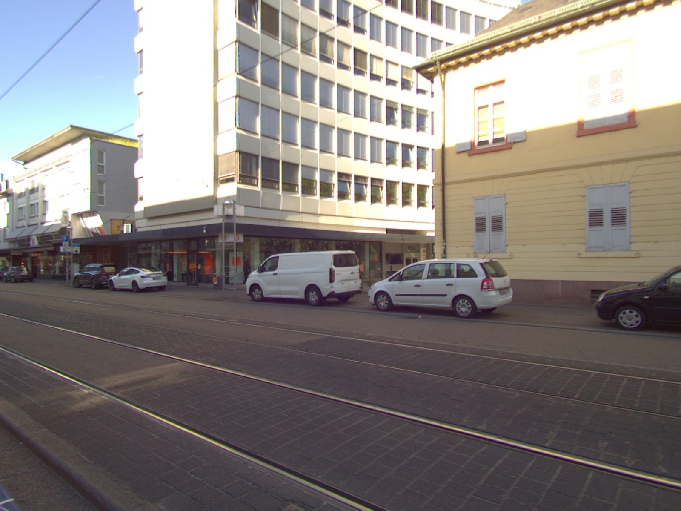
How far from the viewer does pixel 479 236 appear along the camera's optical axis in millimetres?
15995

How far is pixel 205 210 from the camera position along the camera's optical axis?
25954mm

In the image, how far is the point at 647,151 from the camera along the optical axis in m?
13.1

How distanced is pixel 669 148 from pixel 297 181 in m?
20.3

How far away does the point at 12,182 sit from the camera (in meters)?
52.2

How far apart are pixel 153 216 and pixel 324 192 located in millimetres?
12531

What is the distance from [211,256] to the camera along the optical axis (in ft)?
103

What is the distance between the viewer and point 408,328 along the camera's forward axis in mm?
10628

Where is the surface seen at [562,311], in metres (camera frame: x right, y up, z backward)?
(6.63, -1.65, -13.33)

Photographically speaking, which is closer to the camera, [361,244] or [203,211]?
[203,211]

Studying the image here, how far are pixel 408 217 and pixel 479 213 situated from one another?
66.7 ft

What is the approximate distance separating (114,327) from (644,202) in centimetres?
1487

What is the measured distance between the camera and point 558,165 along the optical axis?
14436mm

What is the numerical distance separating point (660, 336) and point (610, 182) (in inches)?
232

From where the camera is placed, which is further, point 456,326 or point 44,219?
point 44,219

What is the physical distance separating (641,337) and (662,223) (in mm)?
5279

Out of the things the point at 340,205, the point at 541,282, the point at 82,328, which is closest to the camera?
the point at 82,328

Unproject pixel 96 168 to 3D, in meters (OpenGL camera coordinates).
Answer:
(-22.26, 7.69, -37.04)

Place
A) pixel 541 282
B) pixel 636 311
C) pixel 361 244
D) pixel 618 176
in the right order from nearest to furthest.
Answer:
pixel 636 311 → pixel 618 176 → pixel 541 282 → pixel 361 244

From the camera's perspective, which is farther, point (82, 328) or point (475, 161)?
point (475, 161)

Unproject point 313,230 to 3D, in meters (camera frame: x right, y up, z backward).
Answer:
(-1.93, 1.75, -29.87)

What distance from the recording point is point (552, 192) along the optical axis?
14606 mm

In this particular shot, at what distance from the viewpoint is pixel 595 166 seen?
1389 cm
